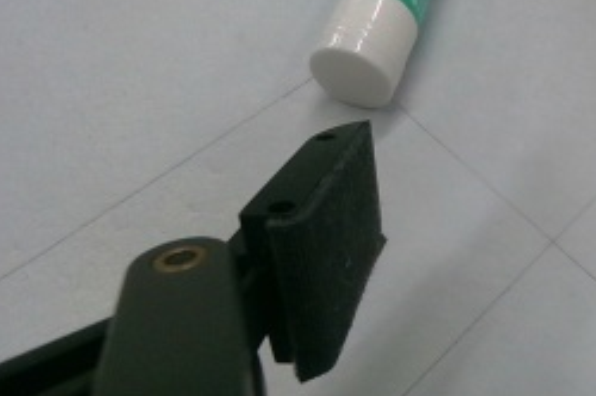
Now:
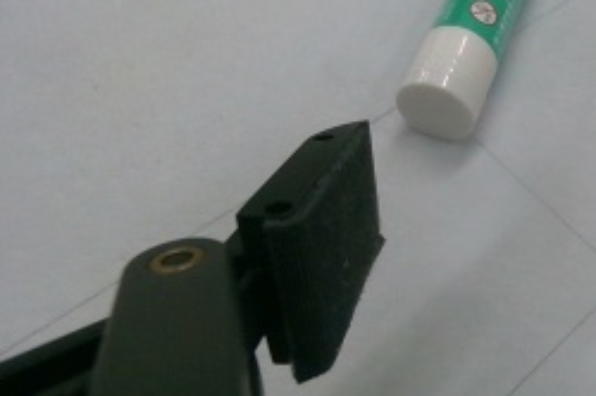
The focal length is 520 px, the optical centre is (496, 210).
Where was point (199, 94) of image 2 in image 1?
[98, 68]
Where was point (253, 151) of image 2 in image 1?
[161, 128]
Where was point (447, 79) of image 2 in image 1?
[361, 44]
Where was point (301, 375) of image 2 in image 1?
on the gripper
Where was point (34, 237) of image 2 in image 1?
out of view
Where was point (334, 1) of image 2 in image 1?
out of view
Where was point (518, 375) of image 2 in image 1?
[445, 346]
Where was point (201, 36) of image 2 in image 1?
[98, 5]
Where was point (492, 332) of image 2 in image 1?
[417, 304]
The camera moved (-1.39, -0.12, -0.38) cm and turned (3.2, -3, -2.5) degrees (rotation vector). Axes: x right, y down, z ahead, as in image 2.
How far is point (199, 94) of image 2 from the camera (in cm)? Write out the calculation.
In image 1: (98, 68)
Lens distortion: small
Corrected for the turn = (98, 68) rotated by (-3.2, 3, 2.5) degrees = (150, 88)
Disparity in x = 150 − 199 = -49 px
Pixels from centre = 150 − 496 = -346 px
Depth = (focal length × move right − pixels from centre × move ahead) ÷ disparity = (520 × (-1.39) − (-346) × (-0.38)) ÷ (-49) = (-722.8 − 131.48) ÷ (-49) = -854.28 ÷ (-49) = 17.4 cm
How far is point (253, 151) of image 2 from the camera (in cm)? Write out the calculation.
In image 1: (161, 128)
Lens distortion: small
Corrected for the turn = (161, 128) rotated by (-3.2, 3, 2.5) degrees = (204, 146)
Disparity in x = 204 − 253 = -49 px
Pixels from centre = 204 − 496 = -292 px
Depth = (focal length × move right − pixels from centre × move ahead) ÷ disparity = (520 × (-1.39) − (-292) × (-0.38)) ÷ (-49) = (-722.8 − 110.96) ÷ (-49) = -833.76 ÷ (-49) = 17.0 cm
